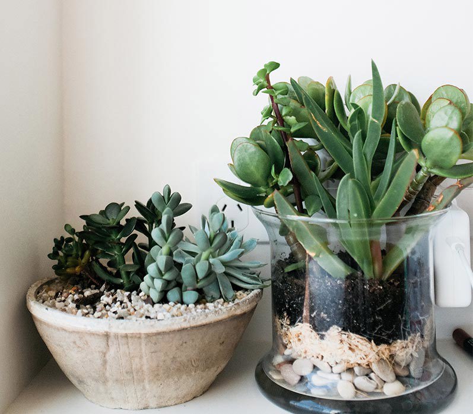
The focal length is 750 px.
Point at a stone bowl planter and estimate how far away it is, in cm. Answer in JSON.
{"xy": [142, 353], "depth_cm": 56.8}
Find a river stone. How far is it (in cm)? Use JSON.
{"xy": [417, 364], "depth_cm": 58.8}
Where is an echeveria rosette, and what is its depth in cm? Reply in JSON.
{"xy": [216, 261], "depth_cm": 60.6}
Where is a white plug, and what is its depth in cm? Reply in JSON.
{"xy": [452, 260], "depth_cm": 67.3}
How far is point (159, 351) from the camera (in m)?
0.57
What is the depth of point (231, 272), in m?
0.62
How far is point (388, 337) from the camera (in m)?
0.57
